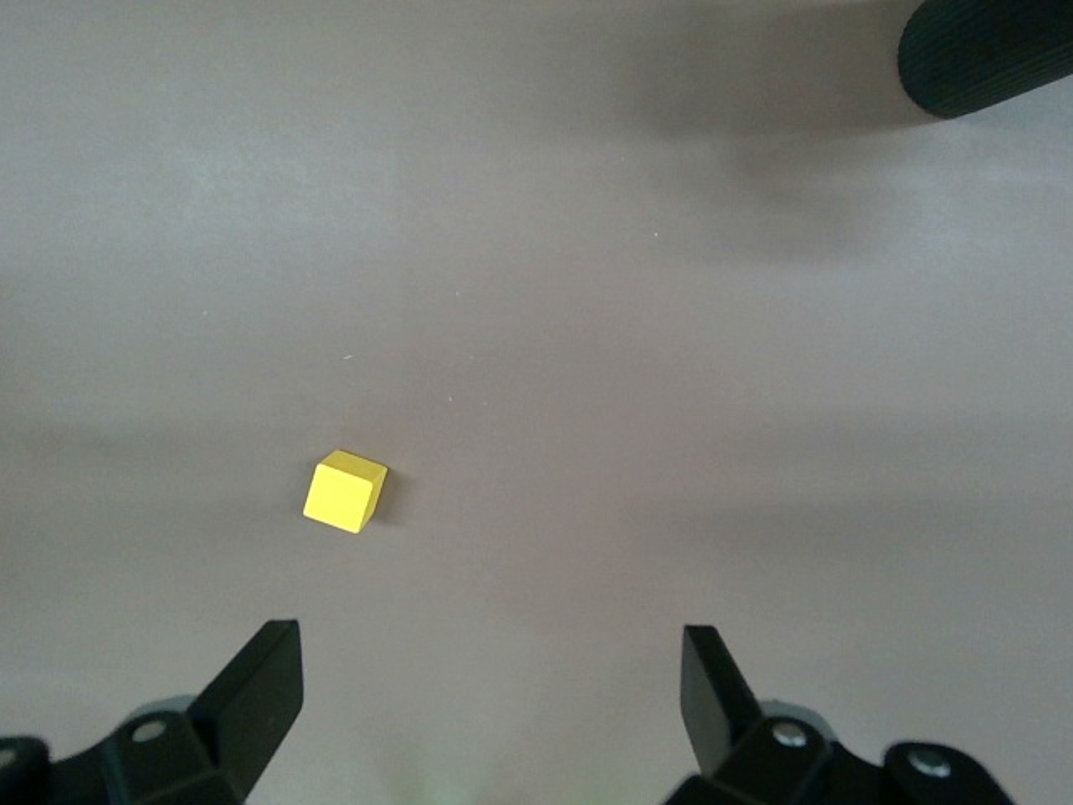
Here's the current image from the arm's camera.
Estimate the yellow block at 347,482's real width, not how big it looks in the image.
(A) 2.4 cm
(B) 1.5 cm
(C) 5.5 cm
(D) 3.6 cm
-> C
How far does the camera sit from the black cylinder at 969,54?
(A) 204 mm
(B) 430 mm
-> B
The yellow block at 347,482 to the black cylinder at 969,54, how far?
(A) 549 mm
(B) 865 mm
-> A
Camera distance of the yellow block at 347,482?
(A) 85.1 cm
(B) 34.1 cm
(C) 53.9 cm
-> C
